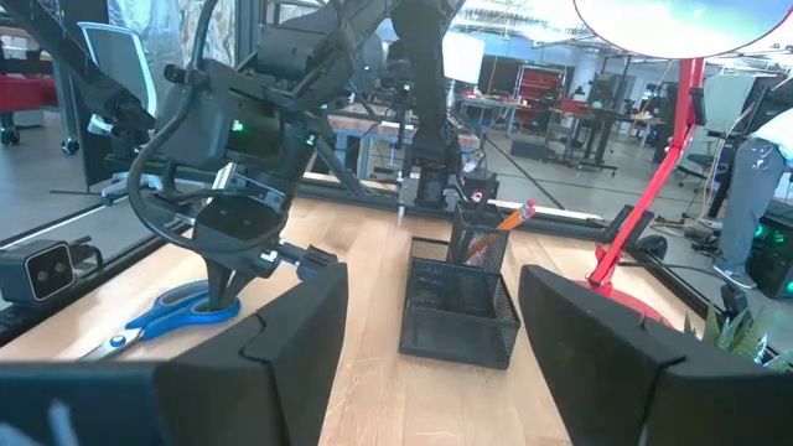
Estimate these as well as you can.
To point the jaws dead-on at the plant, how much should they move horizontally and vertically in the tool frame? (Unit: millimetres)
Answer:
222 right, then 112 down
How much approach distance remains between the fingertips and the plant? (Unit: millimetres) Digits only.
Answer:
129
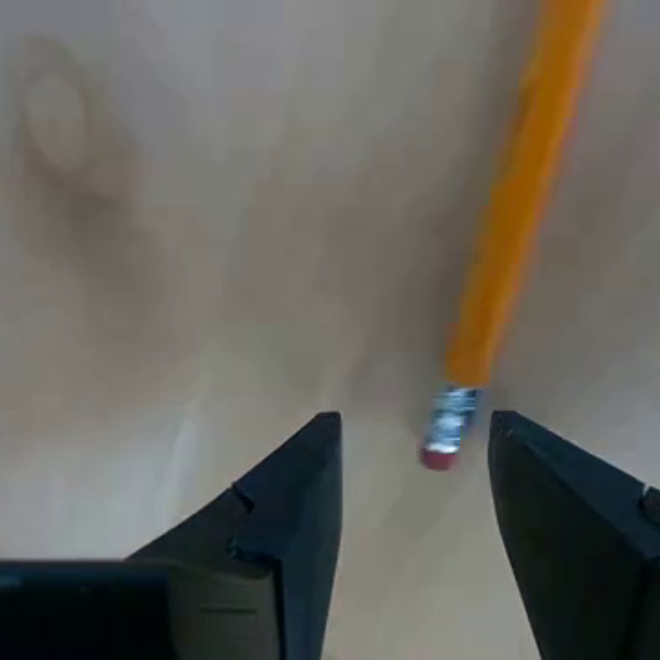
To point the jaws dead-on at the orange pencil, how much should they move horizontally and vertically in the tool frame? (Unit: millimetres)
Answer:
15 right, then 37 up
